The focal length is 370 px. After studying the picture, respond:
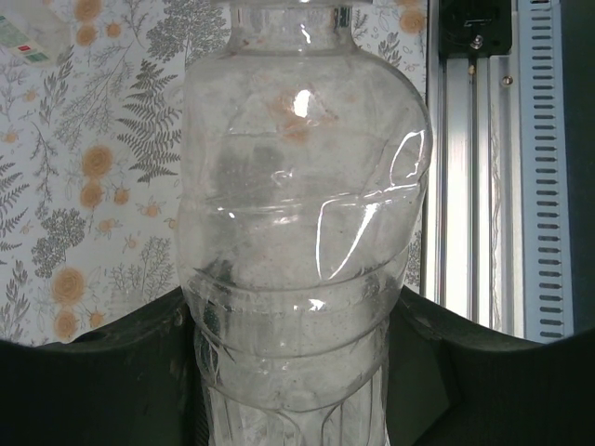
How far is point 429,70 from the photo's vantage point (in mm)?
387

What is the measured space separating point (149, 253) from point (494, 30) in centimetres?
43.4

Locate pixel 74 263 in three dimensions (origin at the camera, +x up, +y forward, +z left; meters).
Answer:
(-0.045, 0.410, 0.249)

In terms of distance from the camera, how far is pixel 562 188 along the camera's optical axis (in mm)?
345

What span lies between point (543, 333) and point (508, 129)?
0.648 ft

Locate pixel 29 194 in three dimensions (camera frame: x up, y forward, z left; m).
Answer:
(0.035, 0.436, 0.320)

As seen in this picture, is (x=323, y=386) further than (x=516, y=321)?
No

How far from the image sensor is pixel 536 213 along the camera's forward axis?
13.59 inches

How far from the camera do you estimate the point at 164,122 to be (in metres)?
0.425

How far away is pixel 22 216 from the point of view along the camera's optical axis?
1.416ft

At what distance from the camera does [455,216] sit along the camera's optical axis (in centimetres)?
35.7

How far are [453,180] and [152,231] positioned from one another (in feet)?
1.061

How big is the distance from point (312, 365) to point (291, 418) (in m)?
0.011

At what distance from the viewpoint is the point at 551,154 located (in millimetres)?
352

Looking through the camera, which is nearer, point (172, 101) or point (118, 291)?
point (118, 291)

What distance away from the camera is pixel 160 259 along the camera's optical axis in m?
0.395

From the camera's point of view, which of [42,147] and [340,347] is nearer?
[340,347]

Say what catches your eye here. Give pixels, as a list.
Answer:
- clear bottle (297,232)
